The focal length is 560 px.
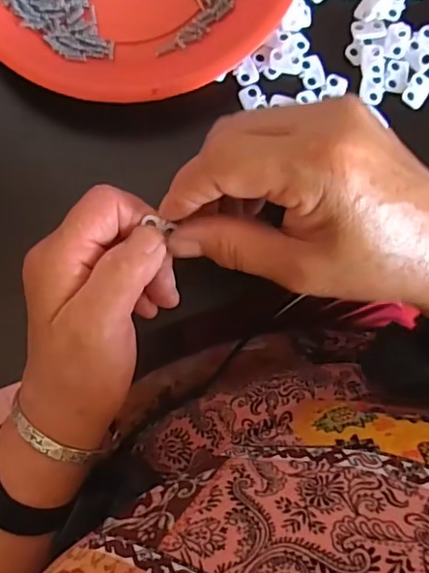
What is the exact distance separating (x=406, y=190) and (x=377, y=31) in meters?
0.154

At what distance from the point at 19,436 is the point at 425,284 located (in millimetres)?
192

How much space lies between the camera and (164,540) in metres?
0.225

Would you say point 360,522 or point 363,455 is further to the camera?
point 363,455

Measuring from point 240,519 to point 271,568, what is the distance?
0.025m

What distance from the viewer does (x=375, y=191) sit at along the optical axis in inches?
8.35

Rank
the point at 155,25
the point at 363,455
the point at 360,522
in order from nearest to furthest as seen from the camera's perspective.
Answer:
the point at 360,522, the point at 363,455, the point at 155,25

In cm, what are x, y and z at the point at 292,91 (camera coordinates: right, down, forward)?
(4.2, -10.9, 32.8)

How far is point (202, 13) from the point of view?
0.326 metres

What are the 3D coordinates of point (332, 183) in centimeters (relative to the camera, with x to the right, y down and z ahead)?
(4.1, -3.6, 20.7)

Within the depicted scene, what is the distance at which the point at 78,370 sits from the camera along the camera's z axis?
22.5 cm

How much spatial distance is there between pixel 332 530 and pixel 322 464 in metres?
0.032

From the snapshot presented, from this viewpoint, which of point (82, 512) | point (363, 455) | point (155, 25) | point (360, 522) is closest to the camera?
point (360, 522)

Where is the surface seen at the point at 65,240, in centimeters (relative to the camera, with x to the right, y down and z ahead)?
(-6.5, -1.9, 23.4)

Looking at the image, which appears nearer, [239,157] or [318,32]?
[239,157]

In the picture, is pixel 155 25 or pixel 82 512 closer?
pixel 82 512

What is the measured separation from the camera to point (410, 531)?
199mm

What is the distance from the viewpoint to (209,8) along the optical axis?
32.6 cm

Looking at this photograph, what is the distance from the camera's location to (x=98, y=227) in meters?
0.239

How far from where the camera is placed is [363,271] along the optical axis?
0.226 meters

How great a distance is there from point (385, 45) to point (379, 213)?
0.532 feet

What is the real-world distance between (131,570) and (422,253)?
171 millimetres

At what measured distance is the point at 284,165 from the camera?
0.679ft
